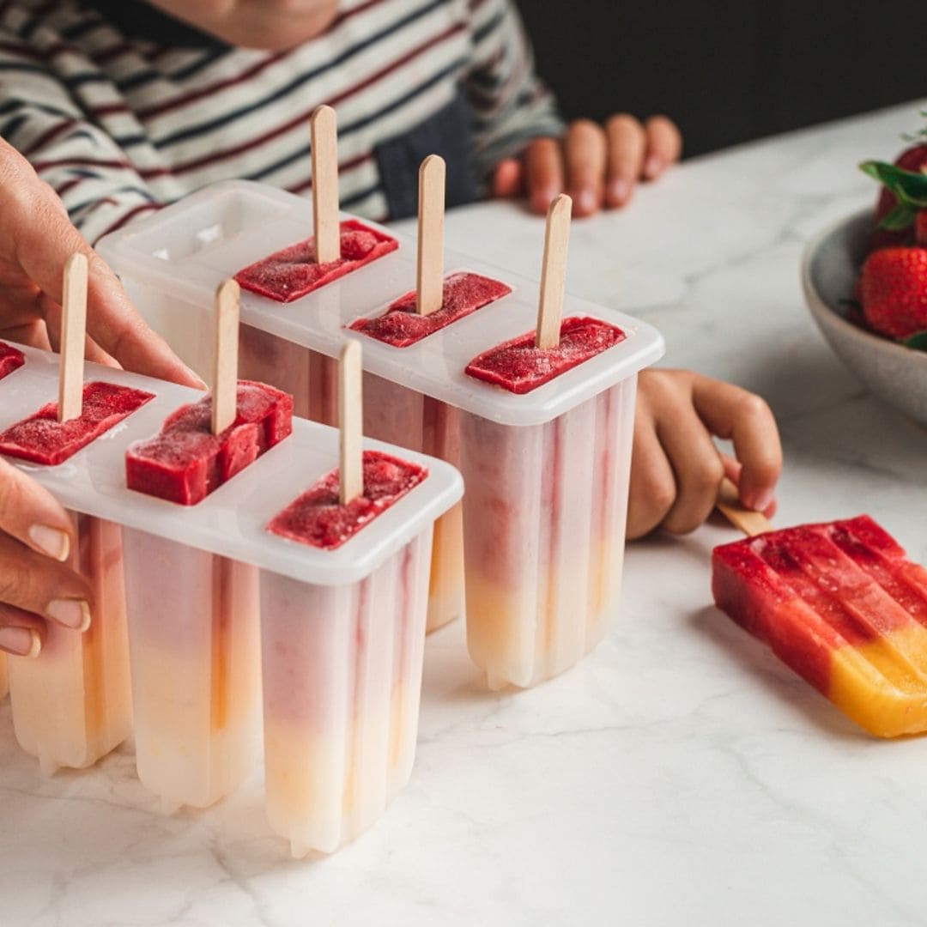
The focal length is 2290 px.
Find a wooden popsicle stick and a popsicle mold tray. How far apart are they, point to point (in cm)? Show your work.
Wooden popsicle stick: at (73, 338), depth ≈ 80.0 cm
Popsicle mold tray: at (438, 414), depth ≈ 87.0 cm
Gap in the image plane ≈ 12.9 cm
Depth gap = 87.0 - 80.0 = 7.0 cm
Total distance = √(gap in the image plane² + depth gap²) = √(12.9² + 7.0²) = 14.7 cm
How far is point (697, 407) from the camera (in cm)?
98.8
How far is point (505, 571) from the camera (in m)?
0.865
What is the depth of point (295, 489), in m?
0.780
